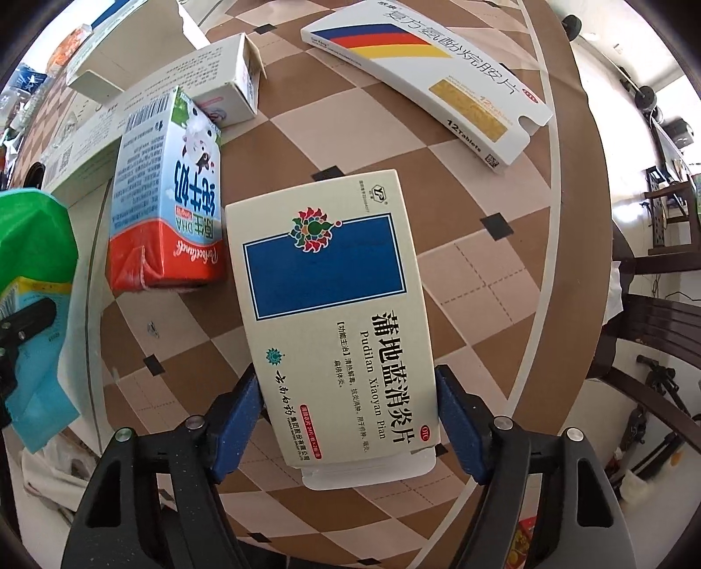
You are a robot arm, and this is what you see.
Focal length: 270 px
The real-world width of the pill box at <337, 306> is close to 6.9 centimetres.
